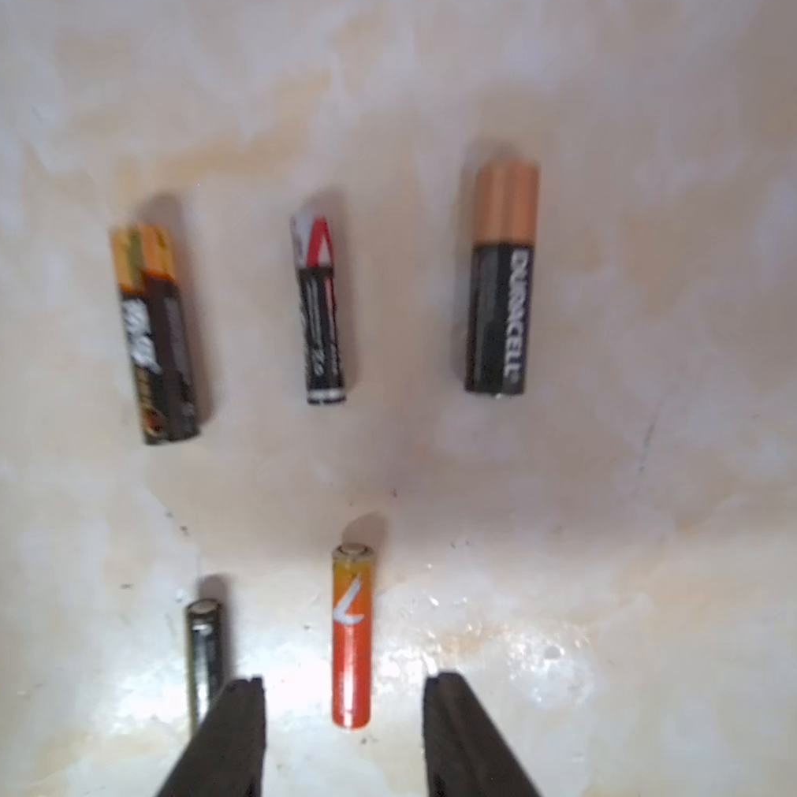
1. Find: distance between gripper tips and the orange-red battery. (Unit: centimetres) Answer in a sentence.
I estimate 3.9 centimetres.
